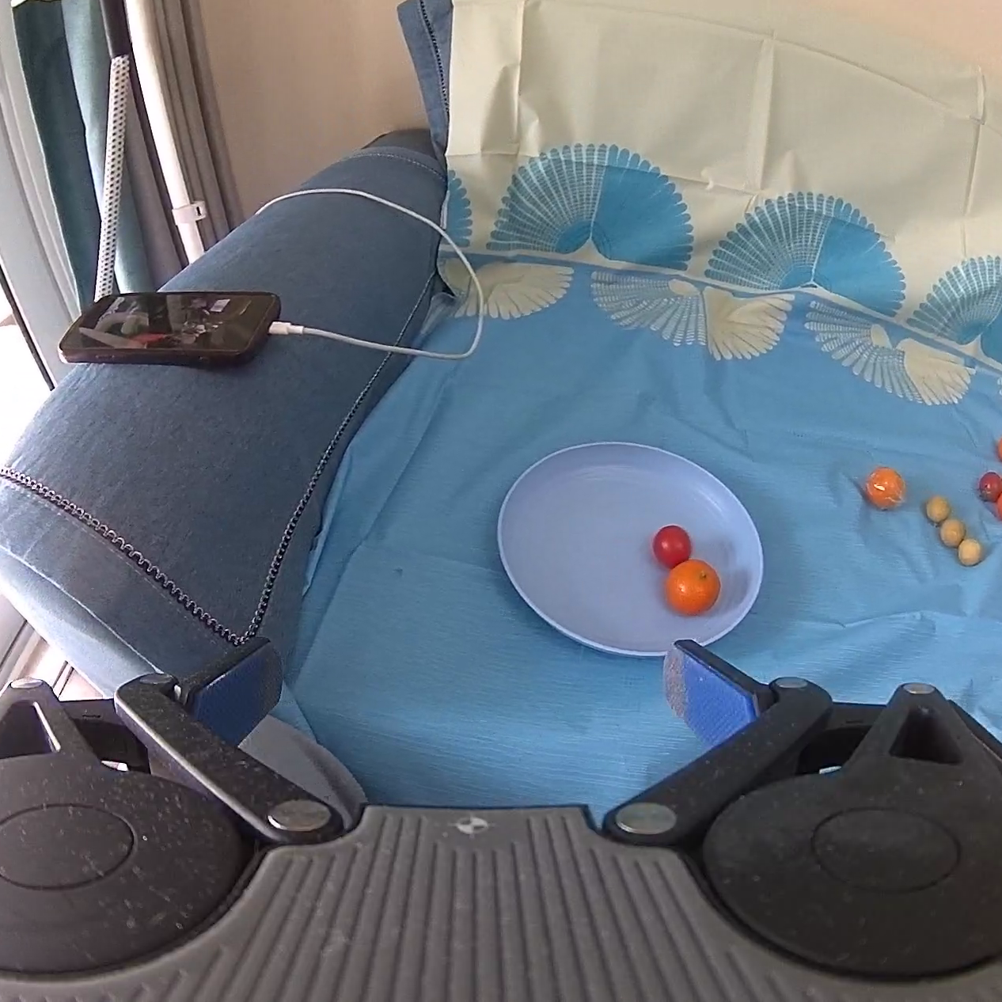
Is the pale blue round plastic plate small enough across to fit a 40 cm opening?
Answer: yep
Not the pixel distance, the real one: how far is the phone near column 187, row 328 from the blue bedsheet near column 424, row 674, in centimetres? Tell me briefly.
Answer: approx 27.8 cm
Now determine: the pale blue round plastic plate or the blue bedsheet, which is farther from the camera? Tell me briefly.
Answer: I think the pale blue round plastic plate.
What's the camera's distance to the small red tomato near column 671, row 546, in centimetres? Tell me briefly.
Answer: It's roughly 40.1 cm from the lens.
